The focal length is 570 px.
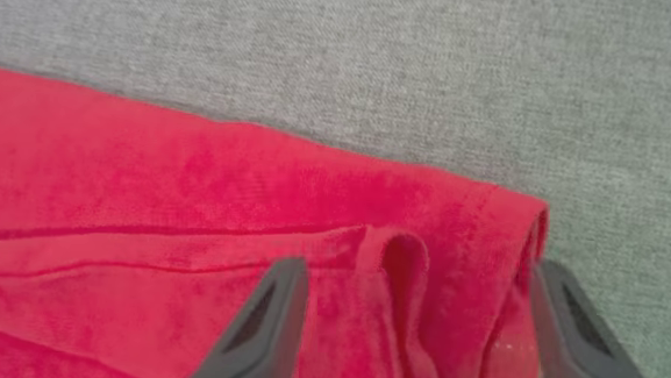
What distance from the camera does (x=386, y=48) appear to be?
154 mm

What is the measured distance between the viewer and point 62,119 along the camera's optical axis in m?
0.161

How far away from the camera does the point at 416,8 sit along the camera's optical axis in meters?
0.154

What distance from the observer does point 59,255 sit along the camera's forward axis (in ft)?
0.484

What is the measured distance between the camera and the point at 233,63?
0.539ft

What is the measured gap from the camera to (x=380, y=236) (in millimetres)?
124

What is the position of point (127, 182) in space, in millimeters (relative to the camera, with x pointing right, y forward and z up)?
(-52, 152, 2)

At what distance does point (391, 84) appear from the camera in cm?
15.1

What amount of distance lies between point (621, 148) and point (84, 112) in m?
0.140

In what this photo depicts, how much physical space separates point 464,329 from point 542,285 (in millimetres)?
30

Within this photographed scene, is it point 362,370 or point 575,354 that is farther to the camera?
point 362,370

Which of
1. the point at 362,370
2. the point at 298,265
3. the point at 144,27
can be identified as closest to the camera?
the point at 298,265

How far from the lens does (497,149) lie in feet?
0.462

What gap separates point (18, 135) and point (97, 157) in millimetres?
25

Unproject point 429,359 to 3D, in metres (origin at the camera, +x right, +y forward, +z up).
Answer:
(0.020, 0.122, -0.037)

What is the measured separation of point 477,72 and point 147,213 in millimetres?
91

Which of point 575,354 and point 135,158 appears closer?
point 575,354

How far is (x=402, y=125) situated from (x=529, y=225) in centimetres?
4.5

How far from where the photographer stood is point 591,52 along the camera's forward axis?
5.49 inches

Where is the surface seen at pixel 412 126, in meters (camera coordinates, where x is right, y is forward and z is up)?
(0.020, 0.148, 0.016)

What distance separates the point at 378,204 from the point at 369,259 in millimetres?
15

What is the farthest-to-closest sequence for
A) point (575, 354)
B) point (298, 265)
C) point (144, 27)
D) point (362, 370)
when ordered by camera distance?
point (144, 27) > point (362, 370) > point (298, 265) > point (575, 354)

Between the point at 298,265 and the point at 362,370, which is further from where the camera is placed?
the point at 362,370
